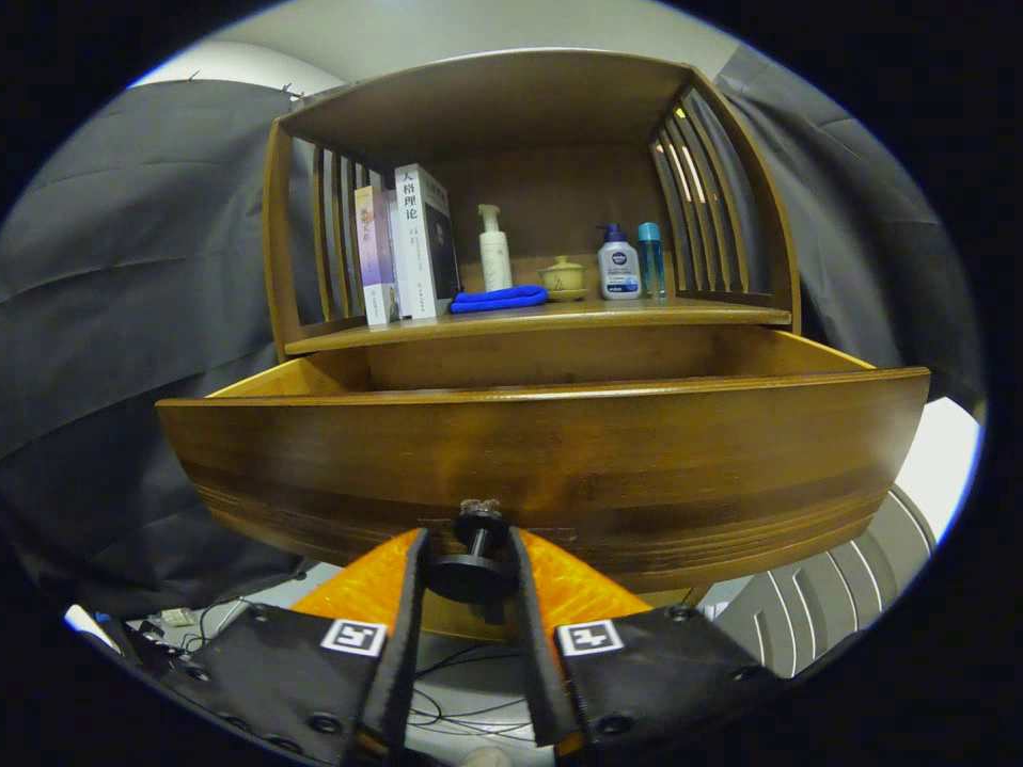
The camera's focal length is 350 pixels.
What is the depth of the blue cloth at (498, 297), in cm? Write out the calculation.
Physical size ≈ 13.5 cm
Edge pixels: (451, 303), (545, 293)
Apparent size = √((545 - 451)² + (303 - 293)²) = 95 px
Distance = focal length × physical size / apparent size = 350 × 13.5 / 95 = 49.7 cm
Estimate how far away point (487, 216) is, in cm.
49.6
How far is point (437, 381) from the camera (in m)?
0.429
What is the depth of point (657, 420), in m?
0.117
